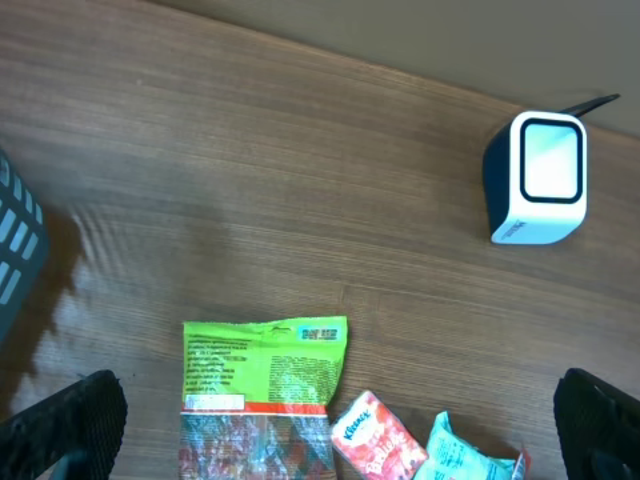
Distance of the white barcode scanner at pixel <535, 158> from the lens? approx. 430 millimeters
Measured only along the gripper's pointing direction, how far away from the fingertips is the green snack bag at pixel <263, 367>? approx. 209 millimeters
Which way, and how far, should the hand shift sideways to be centered on the green snack bag at pixel <263, 367>? left: 66 millimeters
